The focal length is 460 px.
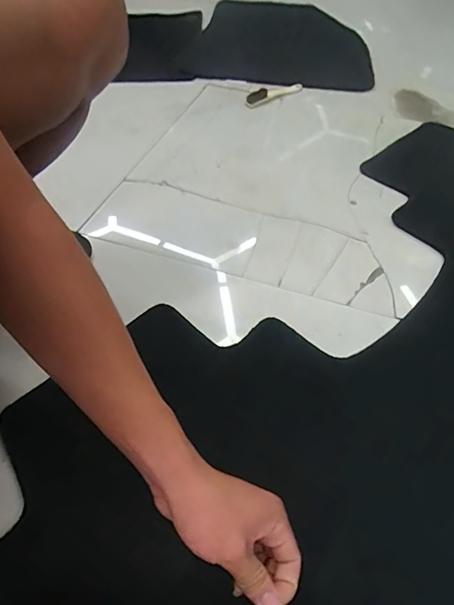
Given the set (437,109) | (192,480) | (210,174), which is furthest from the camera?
(437,109)

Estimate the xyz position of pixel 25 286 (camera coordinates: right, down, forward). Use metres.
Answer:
(-0.148, -0.012, 0.333)

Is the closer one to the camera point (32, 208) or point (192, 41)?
point (32, 208)

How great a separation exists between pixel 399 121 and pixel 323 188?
0.302m

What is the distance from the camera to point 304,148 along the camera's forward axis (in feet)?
3.121

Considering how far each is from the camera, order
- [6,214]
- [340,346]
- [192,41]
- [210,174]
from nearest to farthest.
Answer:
[6,214] → [340,346] → [210,174] → [192,41]

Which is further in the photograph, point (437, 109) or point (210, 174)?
point (437, 109)

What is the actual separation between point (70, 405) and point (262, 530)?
1.019ft

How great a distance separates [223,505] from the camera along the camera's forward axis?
1.135 feet

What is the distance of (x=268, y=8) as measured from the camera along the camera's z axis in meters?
1.544

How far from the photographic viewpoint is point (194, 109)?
1121mm

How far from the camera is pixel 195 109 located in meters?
1.115

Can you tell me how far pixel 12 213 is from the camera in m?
0.315

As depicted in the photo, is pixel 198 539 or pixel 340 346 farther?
pixel 340 346

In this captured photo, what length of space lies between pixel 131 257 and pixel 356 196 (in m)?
0.443

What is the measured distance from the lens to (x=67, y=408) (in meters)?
0.566

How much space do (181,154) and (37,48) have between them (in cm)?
55.8

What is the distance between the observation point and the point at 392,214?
0.806 m

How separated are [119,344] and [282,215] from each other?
53.8 cm

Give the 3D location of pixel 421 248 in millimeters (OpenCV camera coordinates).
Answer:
(319, -89, 749)

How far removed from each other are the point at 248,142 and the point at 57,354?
29.71 inches

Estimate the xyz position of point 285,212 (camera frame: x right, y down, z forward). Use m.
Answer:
(0.107, -0.165, 0.834)

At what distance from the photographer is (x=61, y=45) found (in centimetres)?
40.8
